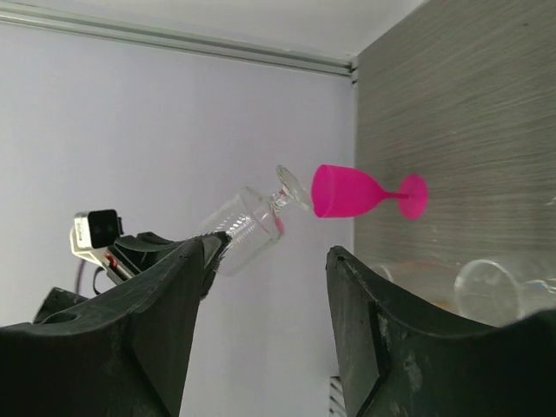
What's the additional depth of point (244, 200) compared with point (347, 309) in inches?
About 10.1 inches
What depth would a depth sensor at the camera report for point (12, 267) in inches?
About 26.5 inches
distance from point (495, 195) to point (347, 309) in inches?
About 17.7 inches
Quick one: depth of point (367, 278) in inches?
About 4.2 inches
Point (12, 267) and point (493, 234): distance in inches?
About 31.0 inches
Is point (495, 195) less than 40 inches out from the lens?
Yes
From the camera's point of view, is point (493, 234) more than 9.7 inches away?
Yes
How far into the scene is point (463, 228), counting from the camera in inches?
About 20.6 inches
